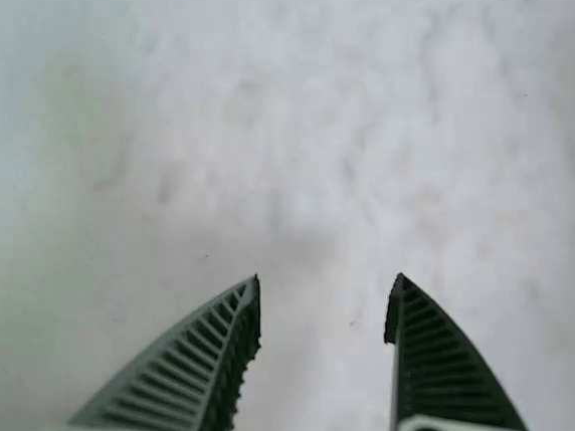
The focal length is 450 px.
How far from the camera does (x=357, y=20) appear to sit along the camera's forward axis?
0.167 metres

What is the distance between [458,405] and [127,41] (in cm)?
17.2

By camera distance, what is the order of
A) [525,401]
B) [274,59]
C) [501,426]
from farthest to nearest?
[274,59] → [525,401] → [501,426]

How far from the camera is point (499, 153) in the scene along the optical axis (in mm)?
154

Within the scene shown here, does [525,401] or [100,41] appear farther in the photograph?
[100,41]

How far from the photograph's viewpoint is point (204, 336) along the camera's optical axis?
0.103 m

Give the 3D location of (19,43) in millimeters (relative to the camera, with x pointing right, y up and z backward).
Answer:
(-113, 72, -190)

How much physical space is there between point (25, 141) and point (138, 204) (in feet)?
0.187

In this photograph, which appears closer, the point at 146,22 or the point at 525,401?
the point at 525,401

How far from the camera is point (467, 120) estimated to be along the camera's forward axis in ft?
0.515

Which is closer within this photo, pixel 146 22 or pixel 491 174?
pixel 491 174

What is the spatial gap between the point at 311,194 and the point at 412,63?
59 mm

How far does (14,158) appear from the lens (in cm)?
18.5

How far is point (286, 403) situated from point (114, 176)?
0.349ft

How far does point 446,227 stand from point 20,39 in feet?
0.614

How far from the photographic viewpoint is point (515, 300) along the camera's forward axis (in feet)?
0.489

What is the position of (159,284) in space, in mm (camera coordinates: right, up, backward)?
(-48, -26, -169)

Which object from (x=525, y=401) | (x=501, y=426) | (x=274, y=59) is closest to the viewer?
(x=501, y=426)

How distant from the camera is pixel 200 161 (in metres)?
0.171

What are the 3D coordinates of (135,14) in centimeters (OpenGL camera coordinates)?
(-6.1, 8.1, -18.3)

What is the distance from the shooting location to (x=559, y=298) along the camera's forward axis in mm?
147

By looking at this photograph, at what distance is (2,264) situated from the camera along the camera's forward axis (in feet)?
0.594

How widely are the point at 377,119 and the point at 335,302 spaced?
0.067m
